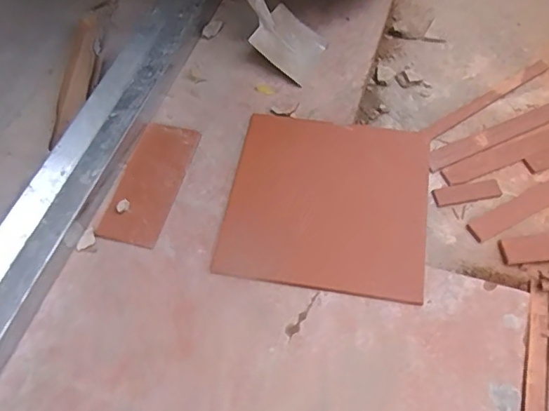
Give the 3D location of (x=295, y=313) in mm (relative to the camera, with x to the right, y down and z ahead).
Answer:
(47, 249, 1176)

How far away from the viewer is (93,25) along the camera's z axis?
5.341 feet

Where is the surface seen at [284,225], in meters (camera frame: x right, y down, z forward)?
(0.026, 0.051, 1.299)

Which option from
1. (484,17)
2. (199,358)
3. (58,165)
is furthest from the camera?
(484,17)

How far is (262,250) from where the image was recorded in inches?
49.72

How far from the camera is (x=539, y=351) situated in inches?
44.05

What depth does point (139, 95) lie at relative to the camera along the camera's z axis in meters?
1.46

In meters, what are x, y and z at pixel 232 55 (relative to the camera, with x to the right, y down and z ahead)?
(-0.136, -0.488, 1.671)

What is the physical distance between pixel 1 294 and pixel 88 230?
24.6 cm

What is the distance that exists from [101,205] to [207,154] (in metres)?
0.31

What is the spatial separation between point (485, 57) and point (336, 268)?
3.218 feet

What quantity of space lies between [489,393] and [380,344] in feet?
0.79

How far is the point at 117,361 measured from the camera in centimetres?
112.7

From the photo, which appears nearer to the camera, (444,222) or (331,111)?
(444,222)

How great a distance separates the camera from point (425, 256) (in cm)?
125.1

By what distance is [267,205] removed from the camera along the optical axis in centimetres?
132.8

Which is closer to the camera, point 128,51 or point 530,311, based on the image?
point 530,311

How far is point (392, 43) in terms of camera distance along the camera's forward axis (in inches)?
68.33

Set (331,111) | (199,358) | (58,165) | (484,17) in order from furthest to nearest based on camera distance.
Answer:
(484,17)
(331,111)
(58,165)
(199,358)

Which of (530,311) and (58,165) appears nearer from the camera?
(530,311)

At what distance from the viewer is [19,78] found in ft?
4.96

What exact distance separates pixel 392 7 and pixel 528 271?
3.482ft

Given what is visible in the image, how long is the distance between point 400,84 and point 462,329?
0.81 m
